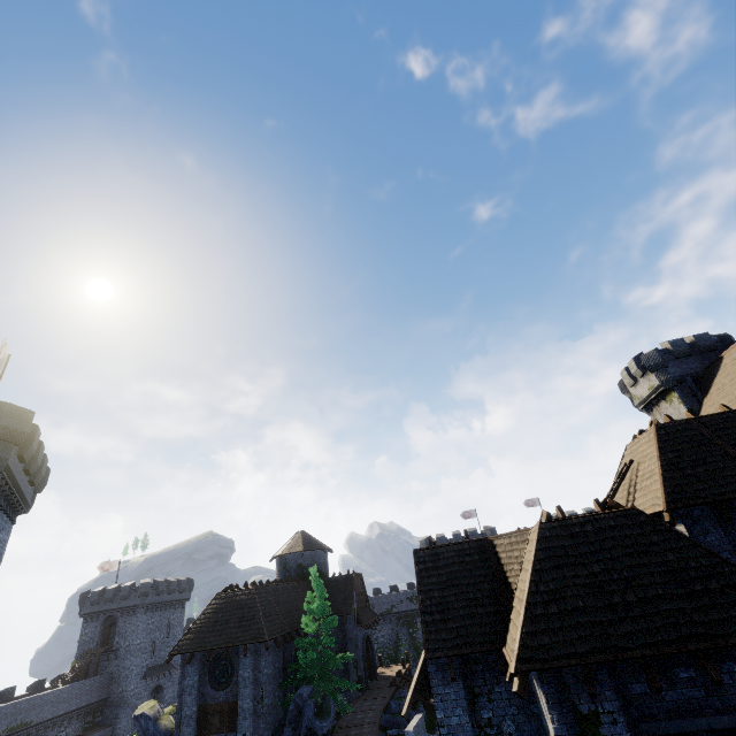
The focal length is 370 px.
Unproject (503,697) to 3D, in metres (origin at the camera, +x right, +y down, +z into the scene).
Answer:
(4.16, 10.15, 11.34)

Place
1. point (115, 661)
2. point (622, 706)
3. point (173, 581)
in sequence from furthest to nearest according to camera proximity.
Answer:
point (173, 581), point (115, 661), point (622, 706)

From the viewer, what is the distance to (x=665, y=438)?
571 inches

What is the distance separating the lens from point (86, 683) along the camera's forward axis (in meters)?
46.3

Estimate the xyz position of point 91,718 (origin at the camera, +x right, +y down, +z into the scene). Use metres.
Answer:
(-34.83, 44.10, 46.34)

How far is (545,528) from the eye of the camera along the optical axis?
11836 mm

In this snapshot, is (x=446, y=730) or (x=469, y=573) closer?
(x=446, y=730)

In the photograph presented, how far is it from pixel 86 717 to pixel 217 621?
41.0 m

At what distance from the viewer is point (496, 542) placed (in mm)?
14328

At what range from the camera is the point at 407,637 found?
55.2 m

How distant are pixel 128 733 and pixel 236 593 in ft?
131

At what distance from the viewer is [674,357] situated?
34375 mm

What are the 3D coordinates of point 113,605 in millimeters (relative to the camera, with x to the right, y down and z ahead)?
(-37054, 34544, 53531)

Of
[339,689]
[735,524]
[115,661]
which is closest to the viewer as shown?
[735,524]

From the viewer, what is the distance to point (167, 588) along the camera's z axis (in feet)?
189

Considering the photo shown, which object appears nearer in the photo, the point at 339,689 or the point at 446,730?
the point at 446,730

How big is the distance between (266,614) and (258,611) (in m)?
0.69

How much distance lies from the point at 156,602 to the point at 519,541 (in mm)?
62643

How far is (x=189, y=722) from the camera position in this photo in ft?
74.7

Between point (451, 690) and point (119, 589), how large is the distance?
6306 cm

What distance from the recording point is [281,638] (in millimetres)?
26328

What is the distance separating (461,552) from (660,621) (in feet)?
21.6

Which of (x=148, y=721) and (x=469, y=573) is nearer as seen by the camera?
(x=469, y=573)
